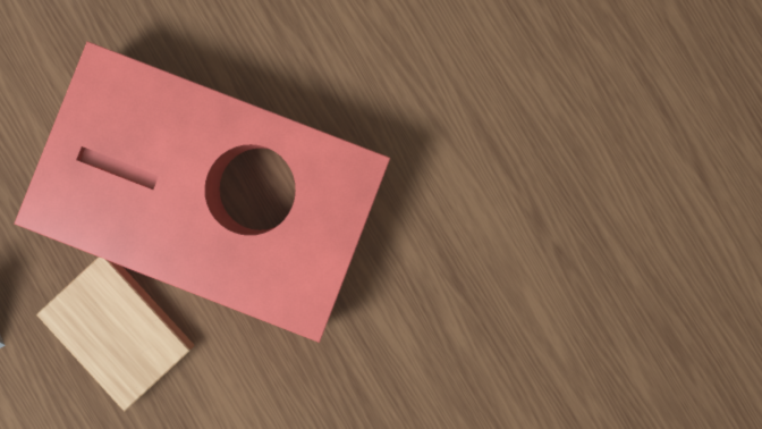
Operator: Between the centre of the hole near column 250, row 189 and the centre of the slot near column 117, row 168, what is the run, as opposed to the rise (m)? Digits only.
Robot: 0.08
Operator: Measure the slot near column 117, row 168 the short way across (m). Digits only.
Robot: 0.01
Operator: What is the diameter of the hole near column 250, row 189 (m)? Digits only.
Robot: 0.05
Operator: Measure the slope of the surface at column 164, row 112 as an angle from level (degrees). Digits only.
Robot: 0
